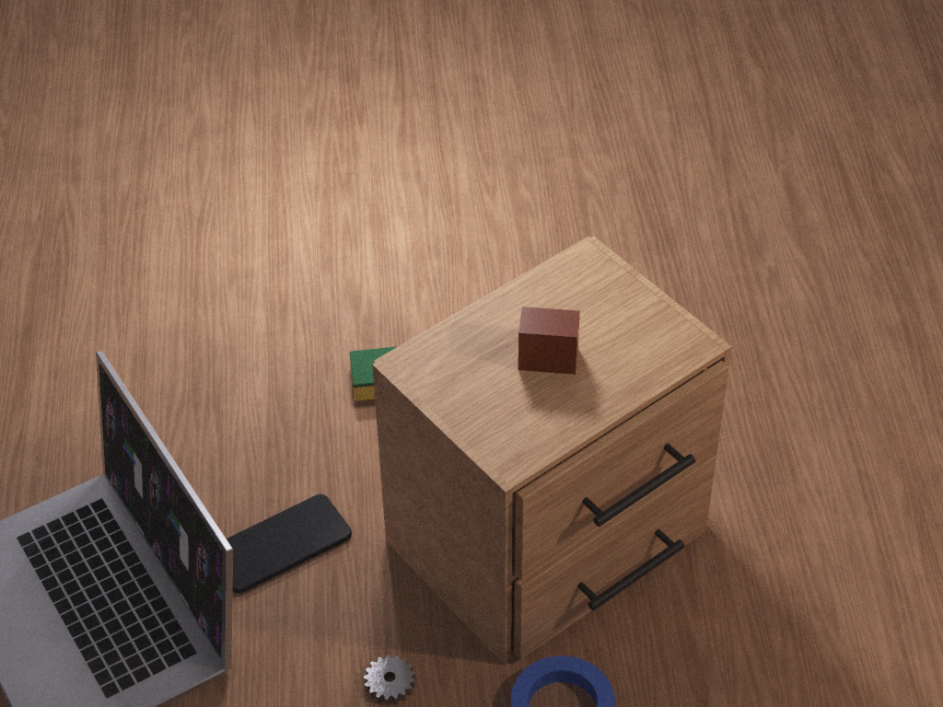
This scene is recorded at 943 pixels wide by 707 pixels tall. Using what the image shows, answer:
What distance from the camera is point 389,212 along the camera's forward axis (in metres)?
2.527

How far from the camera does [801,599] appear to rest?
6.781 ft

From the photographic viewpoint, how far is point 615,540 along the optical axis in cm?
198.0

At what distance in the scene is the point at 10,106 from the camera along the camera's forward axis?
2.697 meters

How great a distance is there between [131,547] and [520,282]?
0.569m

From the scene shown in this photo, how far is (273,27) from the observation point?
111.21 inches

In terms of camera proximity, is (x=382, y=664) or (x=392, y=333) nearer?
(x=382, y=664)

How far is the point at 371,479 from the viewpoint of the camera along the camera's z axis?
219.6 centimetres

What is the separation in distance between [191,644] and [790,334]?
0.888m

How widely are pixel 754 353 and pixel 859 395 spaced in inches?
5.77

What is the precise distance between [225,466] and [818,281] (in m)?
0.841

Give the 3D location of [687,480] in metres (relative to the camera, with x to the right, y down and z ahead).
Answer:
(0.244, 0.144, 2.009)

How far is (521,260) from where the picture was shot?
245.7 cm

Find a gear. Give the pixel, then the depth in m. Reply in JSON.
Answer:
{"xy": [394, 687], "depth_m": 1.978}

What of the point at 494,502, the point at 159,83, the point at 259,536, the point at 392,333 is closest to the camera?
the point at 494,502

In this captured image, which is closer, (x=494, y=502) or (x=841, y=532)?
(x=494, y=502)

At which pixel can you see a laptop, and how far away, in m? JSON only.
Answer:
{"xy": [115, 579], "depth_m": 2.083}

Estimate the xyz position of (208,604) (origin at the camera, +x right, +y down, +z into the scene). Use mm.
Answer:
(-291, 278, 1971)

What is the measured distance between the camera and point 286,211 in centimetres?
253.0
